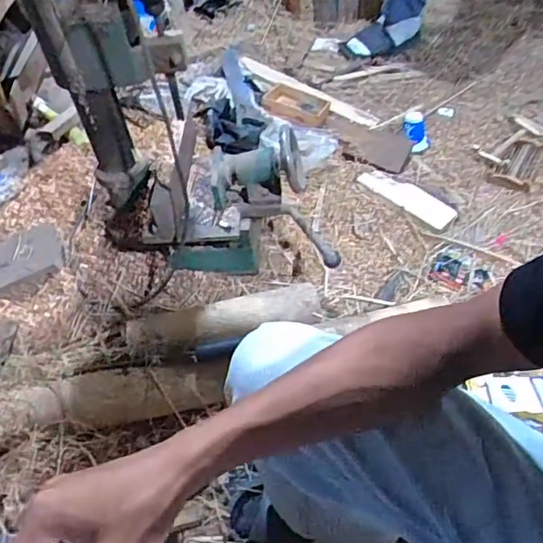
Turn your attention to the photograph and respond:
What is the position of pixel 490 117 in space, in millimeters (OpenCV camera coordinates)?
(582, -408, 1456)

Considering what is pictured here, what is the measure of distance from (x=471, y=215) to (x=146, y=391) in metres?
0.80

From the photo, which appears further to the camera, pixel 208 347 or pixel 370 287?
pixel 370 287

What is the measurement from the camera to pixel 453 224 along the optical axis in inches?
46.27

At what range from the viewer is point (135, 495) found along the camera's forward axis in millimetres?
314

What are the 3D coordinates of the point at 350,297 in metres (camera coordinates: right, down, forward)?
(0.149, 0.049, 1.034)

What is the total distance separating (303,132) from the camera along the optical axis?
126.7 cm

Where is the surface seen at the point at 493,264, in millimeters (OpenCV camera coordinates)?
(451, -15, 1112)

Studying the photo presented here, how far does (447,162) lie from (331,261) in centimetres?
56.3

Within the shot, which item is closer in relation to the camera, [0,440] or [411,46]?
[0,440]

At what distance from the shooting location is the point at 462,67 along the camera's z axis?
169.8 cm

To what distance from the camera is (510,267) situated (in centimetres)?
112.5

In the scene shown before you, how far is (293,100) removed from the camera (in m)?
1.43

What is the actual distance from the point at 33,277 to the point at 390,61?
1.25 metres

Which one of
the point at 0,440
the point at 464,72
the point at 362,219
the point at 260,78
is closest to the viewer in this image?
the point at 0,440

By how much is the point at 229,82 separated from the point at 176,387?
850mm

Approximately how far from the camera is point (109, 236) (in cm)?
103.3

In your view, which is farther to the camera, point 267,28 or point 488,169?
point 267,28

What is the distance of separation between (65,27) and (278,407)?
1.991ft

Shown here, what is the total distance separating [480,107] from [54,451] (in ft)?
4.42

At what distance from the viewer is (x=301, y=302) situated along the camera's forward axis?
89.7cm

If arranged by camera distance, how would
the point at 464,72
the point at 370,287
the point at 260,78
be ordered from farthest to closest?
1. the point at 464,72
2. the point at 260,78
3. the point at 370,287

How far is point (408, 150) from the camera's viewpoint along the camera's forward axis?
133.5 centimetres
